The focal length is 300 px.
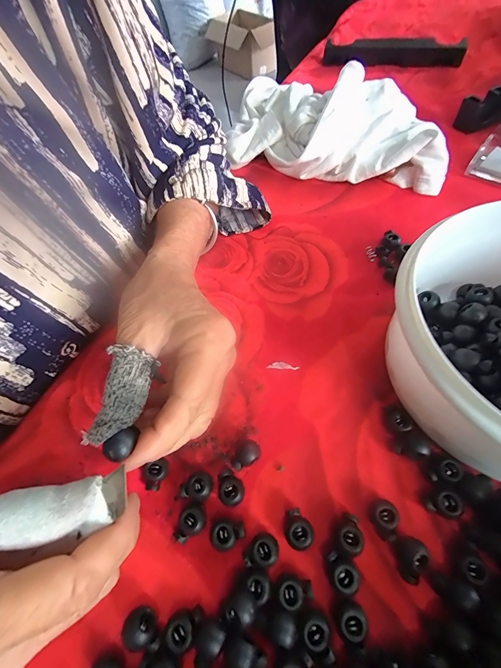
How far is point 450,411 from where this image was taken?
0.489 feet

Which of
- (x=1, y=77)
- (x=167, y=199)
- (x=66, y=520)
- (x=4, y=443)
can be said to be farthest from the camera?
(x=167, y=199)

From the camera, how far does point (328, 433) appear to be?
19.5cm

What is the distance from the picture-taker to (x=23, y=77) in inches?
5.78

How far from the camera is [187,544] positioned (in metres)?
0.17

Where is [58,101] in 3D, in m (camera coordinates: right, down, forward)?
(-0.103, -0.125, 0.160)

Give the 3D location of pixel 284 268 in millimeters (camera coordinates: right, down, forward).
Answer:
(31, -59, 269)

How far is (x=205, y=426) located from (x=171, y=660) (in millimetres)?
103

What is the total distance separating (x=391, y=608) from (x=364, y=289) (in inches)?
8.00

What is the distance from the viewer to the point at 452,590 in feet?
0.47

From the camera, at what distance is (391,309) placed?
0.766ft

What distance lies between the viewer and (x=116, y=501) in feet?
0.43

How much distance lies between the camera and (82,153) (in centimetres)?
18.2

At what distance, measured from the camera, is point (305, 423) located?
19.9 cm

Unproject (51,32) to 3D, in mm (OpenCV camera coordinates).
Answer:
(-102, -155, 152)

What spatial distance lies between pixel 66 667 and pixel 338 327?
9.78 inches

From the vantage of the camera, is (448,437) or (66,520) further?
(448,437)

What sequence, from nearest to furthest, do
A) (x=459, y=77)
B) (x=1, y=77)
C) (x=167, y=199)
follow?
(x=1, y=77) → (x=167, y=199) → (x=459, y=77)

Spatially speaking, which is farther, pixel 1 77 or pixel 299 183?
pixel 299 183

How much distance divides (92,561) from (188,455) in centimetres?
8.4

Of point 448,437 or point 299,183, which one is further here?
point 299,183

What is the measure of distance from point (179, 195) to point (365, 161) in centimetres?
19.2

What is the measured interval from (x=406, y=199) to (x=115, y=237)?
276 millimetres
